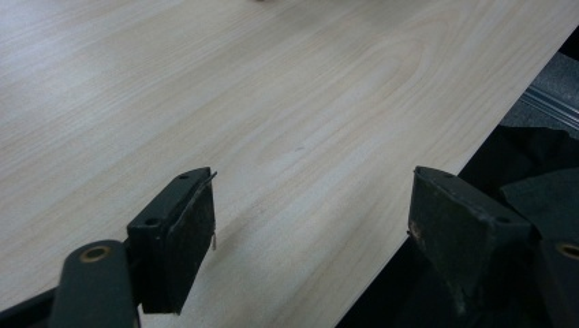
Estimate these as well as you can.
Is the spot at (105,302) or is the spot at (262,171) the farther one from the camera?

spot at (262,171)

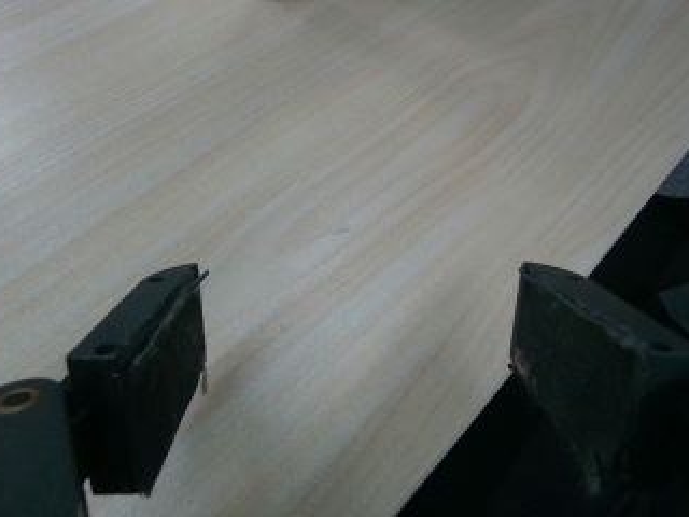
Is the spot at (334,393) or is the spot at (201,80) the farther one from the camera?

spot at (201,80)

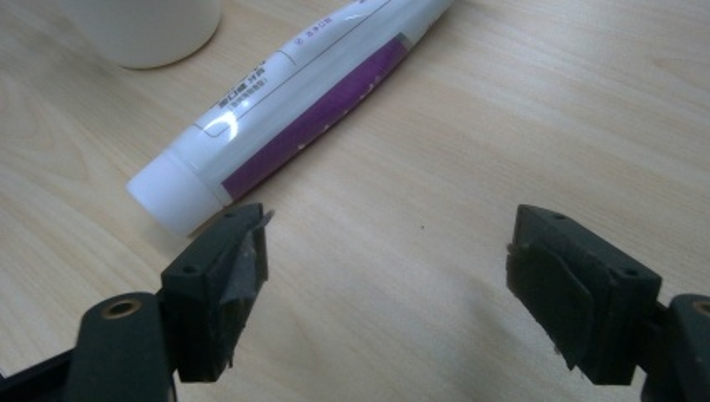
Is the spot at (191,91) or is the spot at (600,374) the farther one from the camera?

spot at (191,91)

